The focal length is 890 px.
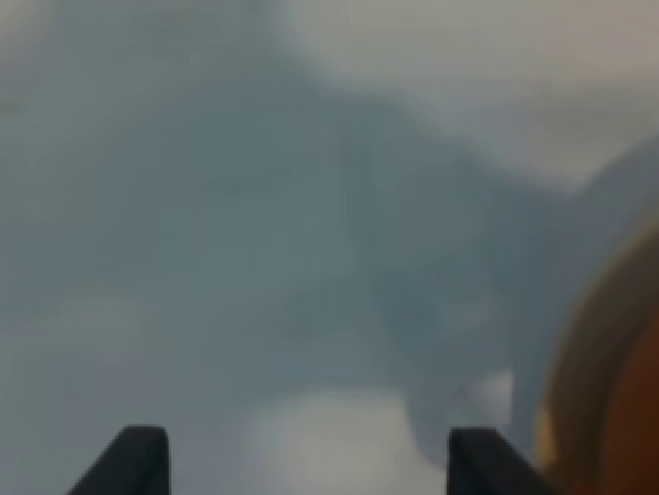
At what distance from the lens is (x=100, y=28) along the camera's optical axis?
21.0 centimetres

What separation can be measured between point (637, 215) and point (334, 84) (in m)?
0.075

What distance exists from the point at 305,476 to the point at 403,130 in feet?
0.273

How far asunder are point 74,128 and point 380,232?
0.250 ft

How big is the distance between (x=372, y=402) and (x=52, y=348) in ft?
0.249

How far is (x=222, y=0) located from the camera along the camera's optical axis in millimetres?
212

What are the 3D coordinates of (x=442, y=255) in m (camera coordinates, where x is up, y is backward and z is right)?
(-0.002, -0.207, 0.026)

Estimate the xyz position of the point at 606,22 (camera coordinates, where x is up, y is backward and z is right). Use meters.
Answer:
(0.051, -0.208, 0.063)

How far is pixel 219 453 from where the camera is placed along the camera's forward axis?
0.679 feet

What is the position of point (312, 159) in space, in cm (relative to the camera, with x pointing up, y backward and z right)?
(2.1, -20.9, -0.4)

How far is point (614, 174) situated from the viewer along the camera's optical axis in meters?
0.206

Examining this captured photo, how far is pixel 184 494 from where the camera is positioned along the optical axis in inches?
8.14

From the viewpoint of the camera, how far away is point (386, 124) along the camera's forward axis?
209mm

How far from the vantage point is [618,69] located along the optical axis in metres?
0.207

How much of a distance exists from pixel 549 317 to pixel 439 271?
0.026 m

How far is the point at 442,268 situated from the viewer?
20.7cm

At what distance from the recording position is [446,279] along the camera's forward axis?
0.206 m
